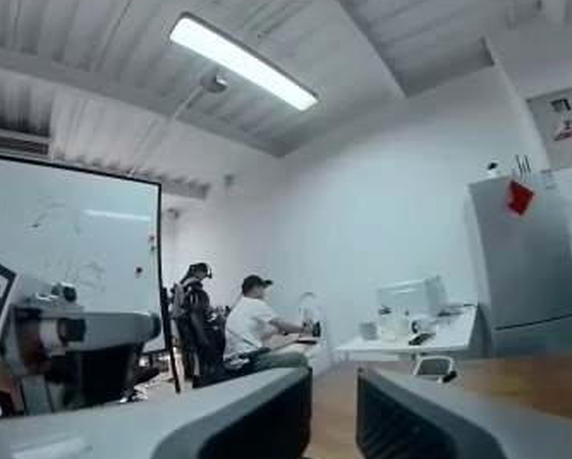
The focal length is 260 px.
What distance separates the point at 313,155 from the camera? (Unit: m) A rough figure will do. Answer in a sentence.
The point at 313,155 appears at a camera distance of 3.02 meters.

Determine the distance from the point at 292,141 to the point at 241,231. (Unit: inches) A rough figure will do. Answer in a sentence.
The segment joining the point at 292,141 and the point at 241,231 has a length of 57 inches.

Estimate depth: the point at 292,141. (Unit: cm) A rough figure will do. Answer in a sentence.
The point at 292,141 has a depth from the camera of 330 centimeters.

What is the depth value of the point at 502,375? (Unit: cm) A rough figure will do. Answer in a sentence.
Relative to the camera, the point at 502,375 sits at a depth of 51 centimeters.

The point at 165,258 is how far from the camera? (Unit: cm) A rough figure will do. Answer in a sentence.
The point at 165,258 lies at roughly 518 centimeters from the camera.

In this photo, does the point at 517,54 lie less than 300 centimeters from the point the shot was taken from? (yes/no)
yes

